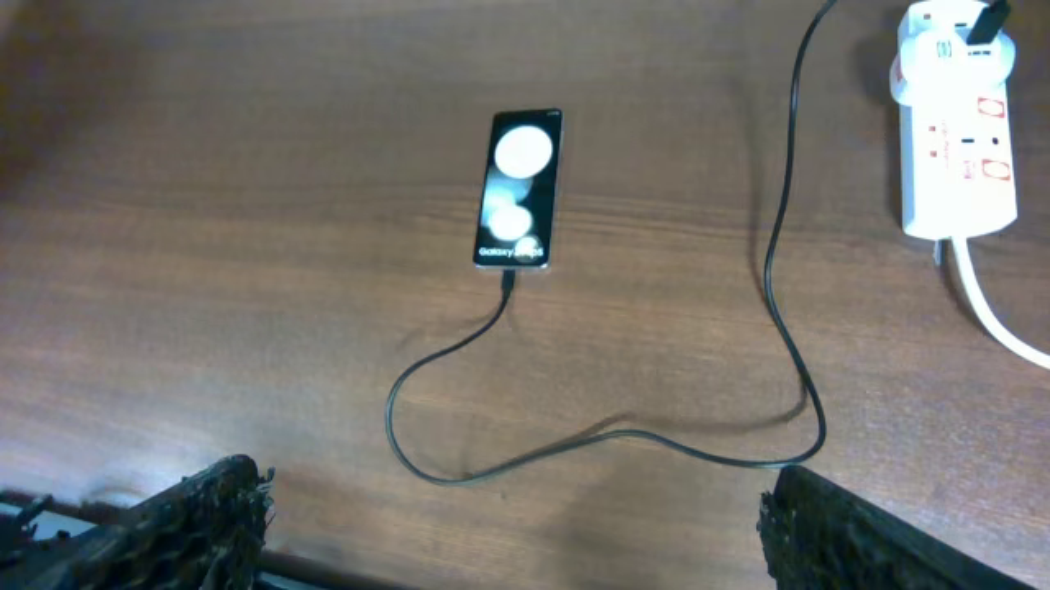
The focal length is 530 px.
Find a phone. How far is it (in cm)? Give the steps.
Location: (515, 212)
Endpoints: (484, 184), (555, 192)
Apparent size = sqrt((555 - 484)^2 + (192 - 184)^2) = 71 px
True size ≈ 7.0 cm
Depth = focal length * true size / apparent size = 530 * 7.0 / 71 = 52.3 cm
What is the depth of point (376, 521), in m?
0.438
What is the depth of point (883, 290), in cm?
40.3
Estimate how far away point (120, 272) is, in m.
0.597
